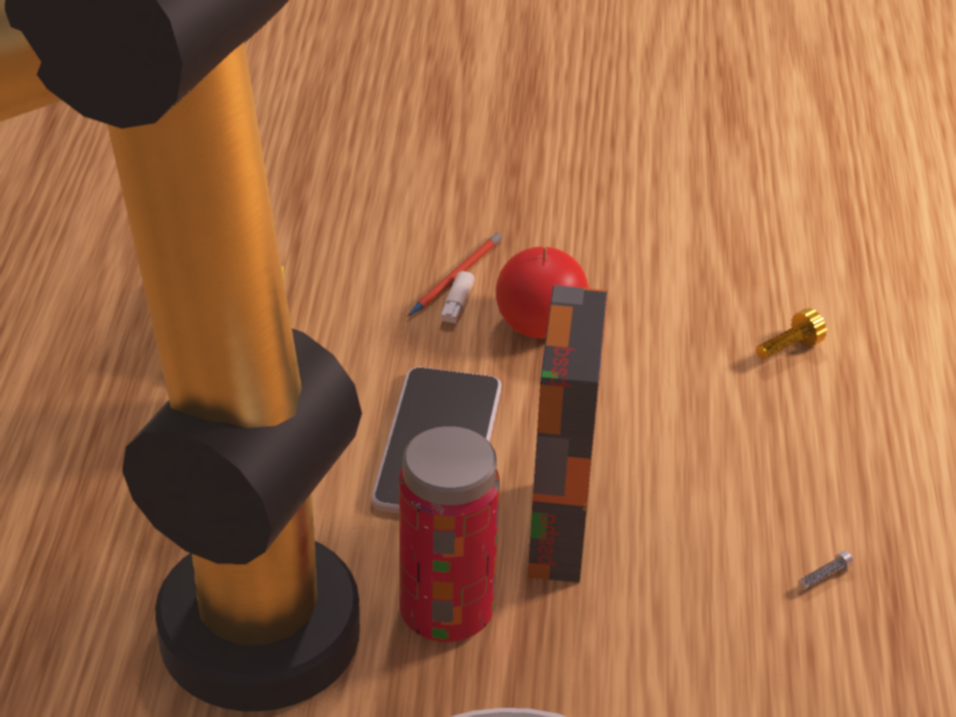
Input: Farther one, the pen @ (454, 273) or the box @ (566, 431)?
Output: pen
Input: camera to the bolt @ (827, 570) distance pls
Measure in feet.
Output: 4.0
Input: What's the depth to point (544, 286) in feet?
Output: 4.5
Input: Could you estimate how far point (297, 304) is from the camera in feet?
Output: 4.7
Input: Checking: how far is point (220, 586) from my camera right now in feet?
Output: 3.6
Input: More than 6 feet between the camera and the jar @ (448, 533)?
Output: no
